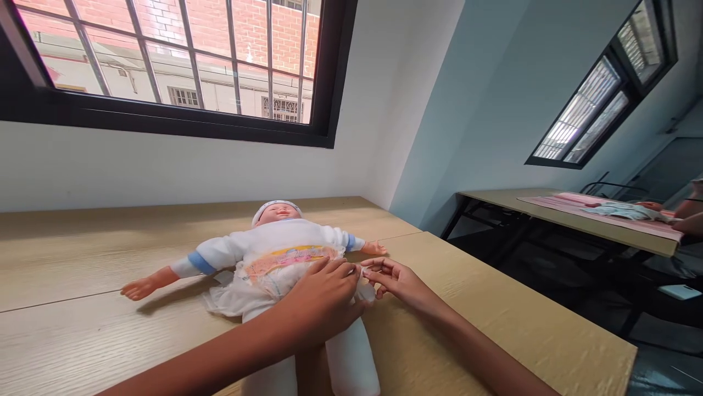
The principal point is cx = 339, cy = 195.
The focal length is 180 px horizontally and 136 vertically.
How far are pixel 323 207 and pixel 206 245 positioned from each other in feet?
1.468

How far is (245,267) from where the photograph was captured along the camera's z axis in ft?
0.865

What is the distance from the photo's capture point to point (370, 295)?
0.940ft

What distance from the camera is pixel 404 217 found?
2.683 feet

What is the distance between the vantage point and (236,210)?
2.604 ft

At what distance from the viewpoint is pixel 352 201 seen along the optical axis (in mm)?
791

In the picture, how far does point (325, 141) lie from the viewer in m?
0.693

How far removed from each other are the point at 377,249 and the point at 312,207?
0.361 metres

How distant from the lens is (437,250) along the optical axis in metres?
0.493

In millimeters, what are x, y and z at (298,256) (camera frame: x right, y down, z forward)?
(-61, 121, 271)

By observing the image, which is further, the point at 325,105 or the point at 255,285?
the point at 325,105

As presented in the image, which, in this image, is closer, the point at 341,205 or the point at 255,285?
the point at 255,285

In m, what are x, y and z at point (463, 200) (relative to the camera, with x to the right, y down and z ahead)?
(0.918, 0.038, 1.326)

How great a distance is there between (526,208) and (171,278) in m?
2.095

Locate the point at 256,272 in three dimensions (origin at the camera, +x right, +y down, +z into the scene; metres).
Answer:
(-0.112, 0.139, 0.245)

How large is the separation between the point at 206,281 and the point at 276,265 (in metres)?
0.179

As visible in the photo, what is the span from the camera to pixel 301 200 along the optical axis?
78.0 cm

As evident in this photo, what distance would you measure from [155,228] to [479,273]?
85.0 centimetres

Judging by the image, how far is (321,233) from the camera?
0.396m

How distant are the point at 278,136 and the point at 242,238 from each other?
1.606 ft
